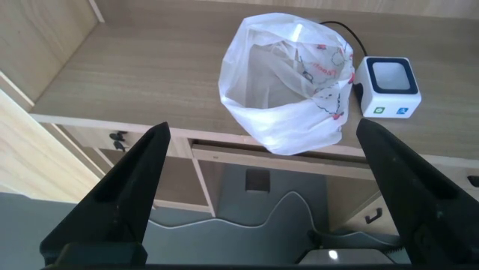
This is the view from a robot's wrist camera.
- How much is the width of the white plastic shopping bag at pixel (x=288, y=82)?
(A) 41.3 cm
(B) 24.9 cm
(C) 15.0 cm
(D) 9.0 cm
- (B)
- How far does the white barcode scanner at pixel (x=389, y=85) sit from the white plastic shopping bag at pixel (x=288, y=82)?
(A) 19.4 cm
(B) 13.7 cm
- (A)
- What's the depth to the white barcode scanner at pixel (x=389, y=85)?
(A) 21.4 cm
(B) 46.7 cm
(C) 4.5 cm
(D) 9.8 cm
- (B)
